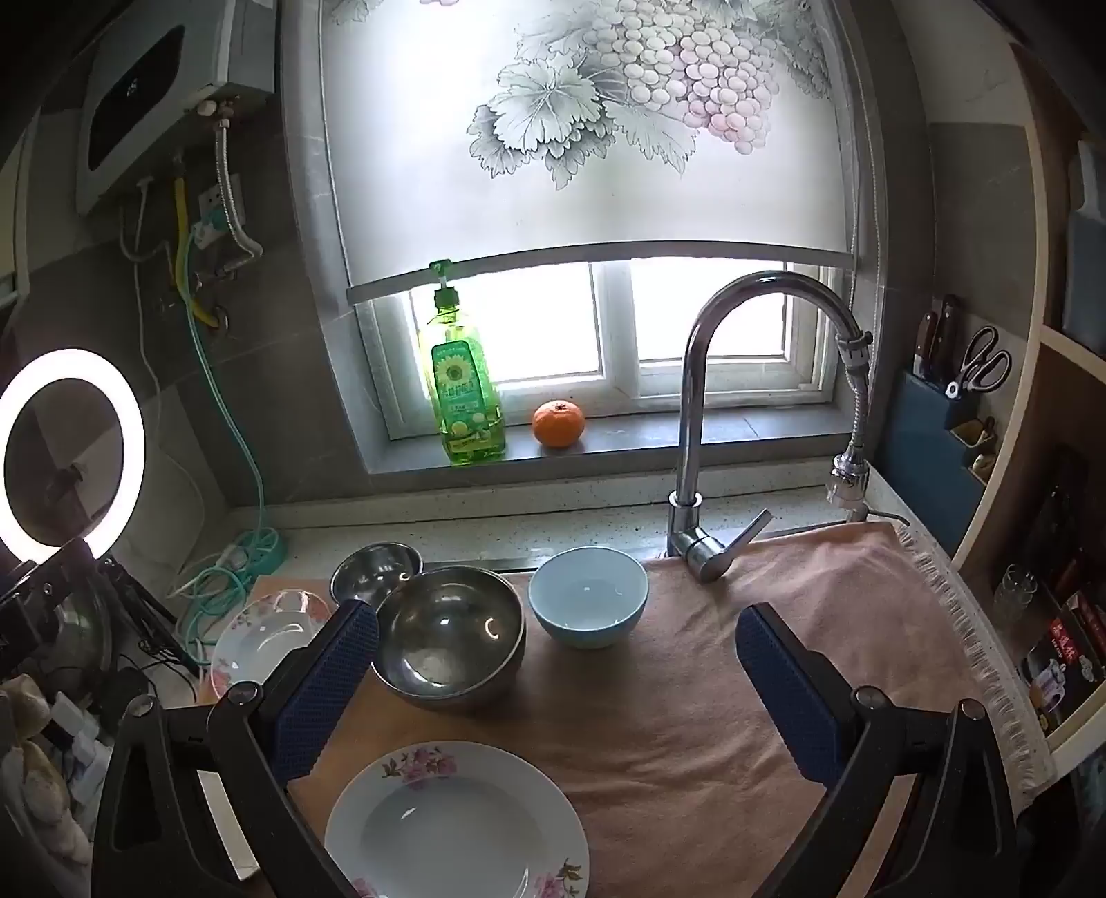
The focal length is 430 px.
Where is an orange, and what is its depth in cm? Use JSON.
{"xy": [558, 422], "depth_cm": 58.8}
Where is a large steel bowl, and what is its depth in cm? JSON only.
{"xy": [455, 625], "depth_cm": 38.3}
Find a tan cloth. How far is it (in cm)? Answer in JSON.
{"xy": [666, 753], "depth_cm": 28.7}
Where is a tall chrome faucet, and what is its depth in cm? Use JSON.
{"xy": [708, 559], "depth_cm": 41.6}
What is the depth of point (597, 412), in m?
0.68
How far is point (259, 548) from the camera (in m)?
0.58
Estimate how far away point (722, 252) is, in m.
0.49
